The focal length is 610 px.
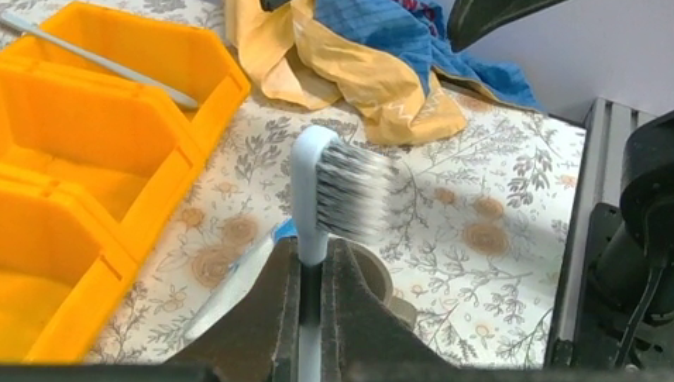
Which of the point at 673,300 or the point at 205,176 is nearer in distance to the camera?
the point at 673,300

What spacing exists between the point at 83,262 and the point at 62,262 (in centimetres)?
1.7

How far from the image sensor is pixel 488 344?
428 millimetres

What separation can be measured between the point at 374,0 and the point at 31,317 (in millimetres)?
429

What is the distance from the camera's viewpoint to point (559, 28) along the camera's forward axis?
2.266ft

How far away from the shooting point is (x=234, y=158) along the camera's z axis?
0.538 m

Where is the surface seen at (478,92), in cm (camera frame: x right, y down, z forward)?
(15.9, -11.1, 68.3)

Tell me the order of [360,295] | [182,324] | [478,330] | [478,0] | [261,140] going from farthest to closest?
[261,140] > [478,330] > [182,324] > [478,0] > [360,295]

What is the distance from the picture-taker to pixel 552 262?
500 mm

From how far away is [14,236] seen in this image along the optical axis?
385 mm

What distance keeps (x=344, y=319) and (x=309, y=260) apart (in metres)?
0.028

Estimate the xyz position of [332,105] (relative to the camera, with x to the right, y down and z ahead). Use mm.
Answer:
(-5, -88, 622)

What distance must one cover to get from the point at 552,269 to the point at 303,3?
372 millimetres

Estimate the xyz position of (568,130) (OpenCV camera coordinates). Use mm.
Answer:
(249, -65, 655)

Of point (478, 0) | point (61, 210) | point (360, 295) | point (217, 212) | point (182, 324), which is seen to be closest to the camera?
point (360, 295)

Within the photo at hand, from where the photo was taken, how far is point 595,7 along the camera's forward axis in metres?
0.663

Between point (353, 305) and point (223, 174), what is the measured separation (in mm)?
434

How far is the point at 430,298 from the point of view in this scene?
1.479 feet

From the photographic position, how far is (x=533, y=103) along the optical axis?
70.0 cm

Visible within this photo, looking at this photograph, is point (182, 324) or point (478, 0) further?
point (182, 324)

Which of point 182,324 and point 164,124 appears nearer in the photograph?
point 182,324

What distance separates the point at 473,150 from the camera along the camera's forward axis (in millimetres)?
602

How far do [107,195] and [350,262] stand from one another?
1.313 feet
